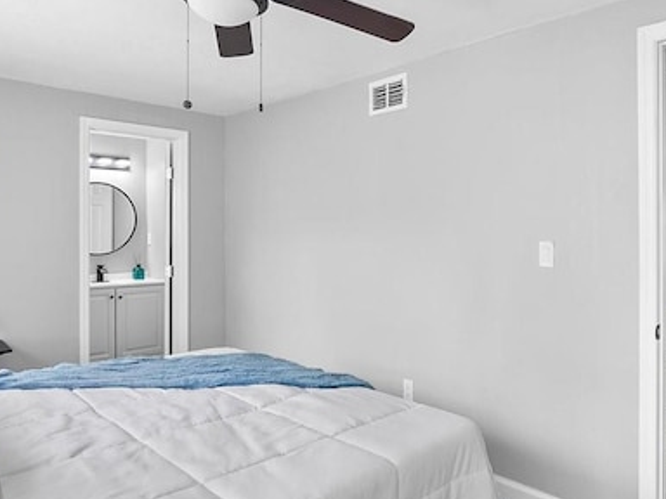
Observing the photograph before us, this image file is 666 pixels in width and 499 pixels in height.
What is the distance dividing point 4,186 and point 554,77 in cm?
346

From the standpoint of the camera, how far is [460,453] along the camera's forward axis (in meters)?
1.96

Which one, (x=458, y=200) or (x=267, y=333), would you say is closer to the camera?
(x=458, y=200)

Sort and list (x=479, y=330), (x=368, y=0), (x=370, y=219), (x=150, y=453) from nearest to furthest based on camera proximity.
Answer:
(x=150, y=453) < (x=368, y=0) < (x=479, y=330) < (x=370, y=219)

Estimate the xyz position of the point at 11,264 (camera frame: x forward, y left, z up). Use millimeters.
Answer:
(4047, 2057, -79)

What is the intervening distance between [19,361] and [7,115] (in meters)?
1.60

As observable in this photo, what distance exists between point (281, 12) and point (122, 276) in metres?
3.91

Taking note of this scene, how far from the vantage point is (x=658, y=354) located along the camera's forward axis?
2262 millimetres

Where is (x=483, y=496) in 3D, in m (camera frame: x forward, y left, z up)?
(1.98, -0.51, -0.83)

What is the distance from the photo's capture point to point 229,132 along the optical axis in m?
4.96

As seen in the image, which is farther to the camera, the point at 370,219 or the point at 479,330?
the point at 370,219

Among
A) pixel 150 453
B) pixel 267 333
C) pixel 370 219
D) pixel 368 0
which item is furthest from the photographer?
pixel 267 333

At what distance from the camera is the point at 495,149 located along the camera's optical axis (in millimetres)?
2824

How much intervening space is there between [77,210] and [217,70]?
1.51 meters

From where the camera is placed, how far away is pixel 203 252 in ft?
16.2

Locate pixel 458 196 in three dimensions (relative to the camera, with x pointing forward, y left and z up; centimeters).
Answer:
(303, -68, 28)

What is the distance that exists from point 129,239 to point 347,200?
298cm

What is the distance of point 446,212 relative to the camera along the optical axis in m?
3.11

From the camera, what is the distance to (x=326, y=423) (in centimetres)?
204

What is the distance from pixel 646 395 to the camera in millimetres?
2293

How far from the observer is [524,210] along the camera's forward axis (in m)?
2.71

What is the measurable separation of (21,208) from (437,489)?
133 inches

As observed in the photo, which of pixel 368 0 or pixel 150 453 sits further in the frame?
pixel 368 0
